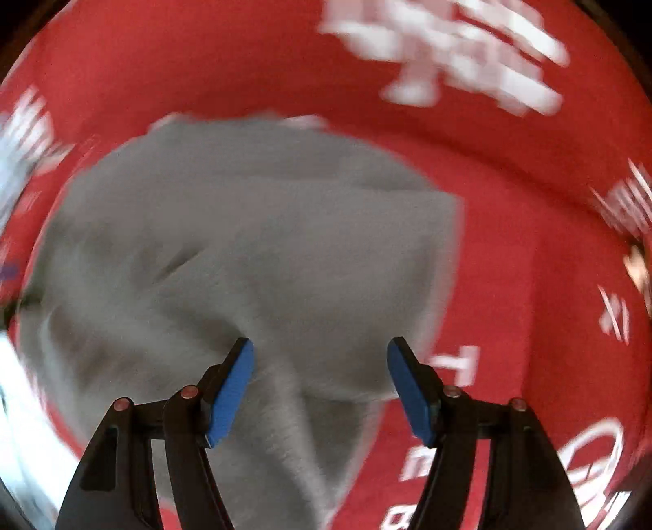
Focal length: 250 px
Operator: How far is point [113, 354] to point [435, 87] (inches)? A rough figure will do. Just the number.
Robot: 13
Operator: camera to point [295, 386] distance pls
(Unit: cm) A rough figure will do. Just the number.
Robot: 13
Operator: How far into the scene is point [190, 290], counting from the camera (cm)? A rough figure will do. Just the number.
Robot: 15
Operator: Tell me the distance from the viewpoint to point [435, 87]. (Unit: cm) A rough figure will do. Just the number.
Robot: 14
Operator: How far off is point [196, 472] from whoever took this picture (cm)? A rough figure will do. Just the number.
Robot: 4
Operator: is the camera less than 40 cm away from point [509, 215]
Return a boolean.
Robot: True
